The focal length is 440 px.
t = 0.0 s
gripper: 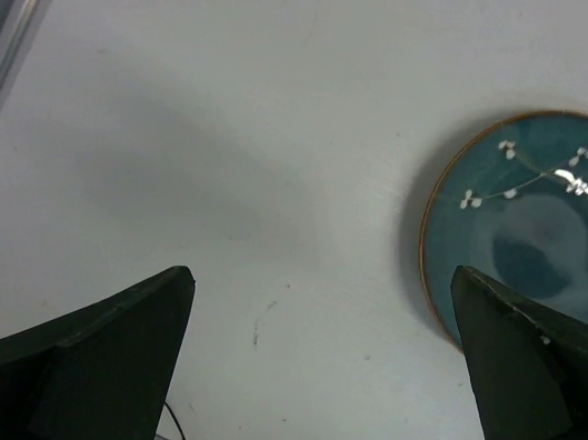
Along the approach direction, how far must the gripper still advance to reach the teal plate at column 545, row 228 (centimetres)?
Roughly 13.3 centimeters
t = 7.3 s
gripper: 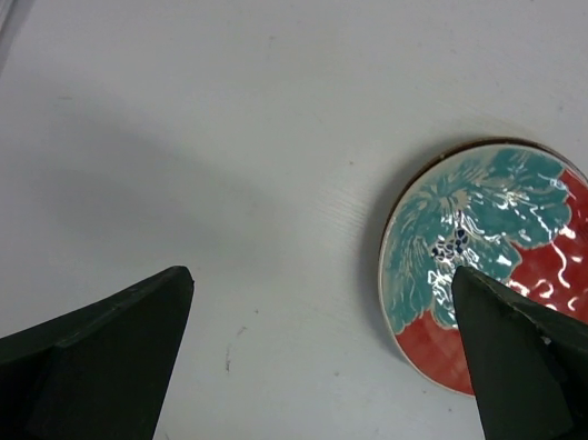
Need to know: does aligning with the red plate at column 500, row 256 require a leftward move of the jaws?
No
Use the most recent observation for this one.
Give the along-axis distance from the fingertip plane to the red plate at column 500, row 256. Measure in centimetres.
Roughly 13.8 centimeters
